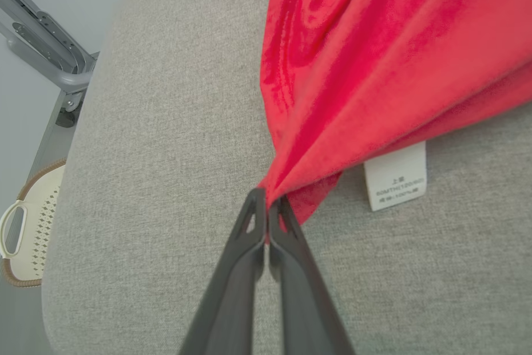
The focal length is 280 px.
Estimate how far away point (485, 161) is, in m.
0.131
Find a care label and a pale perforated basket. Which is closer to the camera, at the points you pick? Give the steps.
Care label: pixel (397, 177), depth ~ 12.7 cm
Pale perforated basket: pixel (32, 225), depth ~ 55.3 cm
Depths: 12.7 < 55.3
Closer: care label
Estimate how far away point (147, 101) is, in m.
0.222
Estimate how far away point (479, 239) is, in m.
0.124
